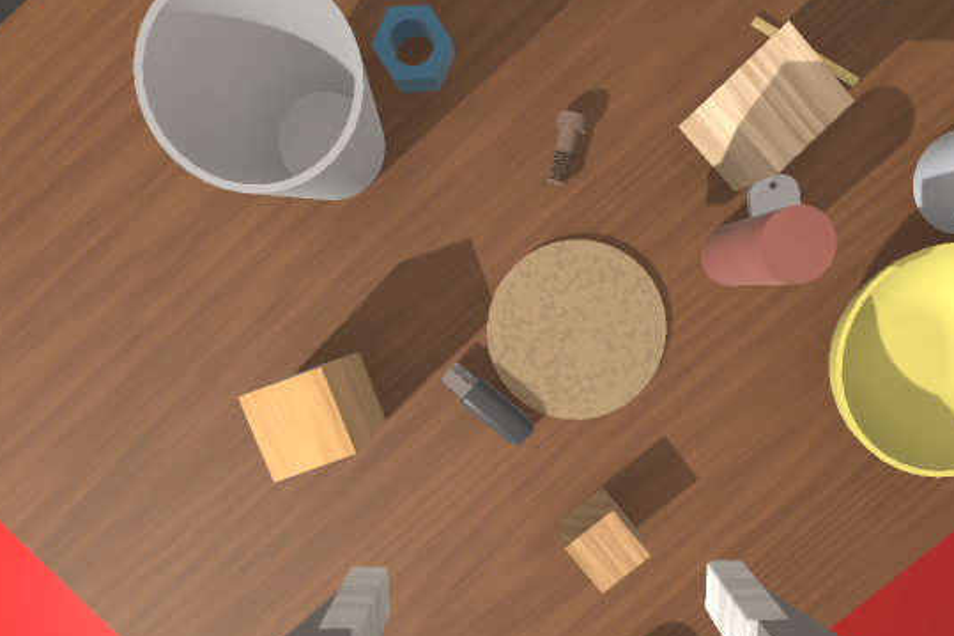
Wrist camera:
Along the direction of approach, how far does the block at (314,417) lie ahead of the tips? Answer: Estimated 3 in.
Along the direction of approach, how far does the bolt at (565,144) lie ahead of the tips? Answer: Estimated 5 in.
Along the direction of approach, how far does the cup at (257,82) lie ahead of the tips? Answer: Estimated 4 in.
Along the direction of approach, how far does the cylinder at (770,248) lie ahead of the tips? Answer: Estimated 3 in.
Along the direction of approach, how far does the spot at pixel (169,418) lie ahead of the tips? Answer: Estimated 5 in.
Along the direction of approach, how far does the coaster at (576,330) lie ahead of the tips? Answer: Estimated 5 in.
